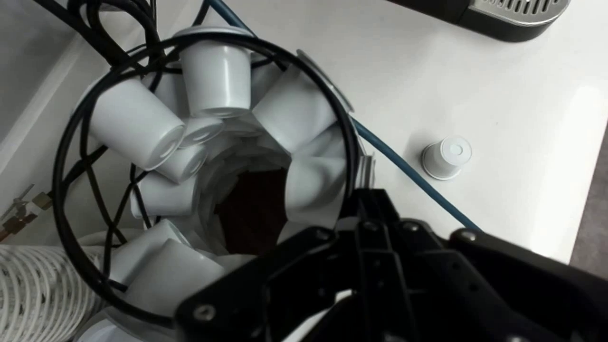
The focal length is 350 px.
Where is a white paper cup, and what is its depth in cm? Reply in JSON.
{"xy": [216, 62], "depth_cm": 19.0}
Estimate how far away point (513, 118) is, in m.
0.46
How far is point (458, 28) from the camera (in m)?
0.49
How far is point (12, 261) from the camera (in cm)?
26.8
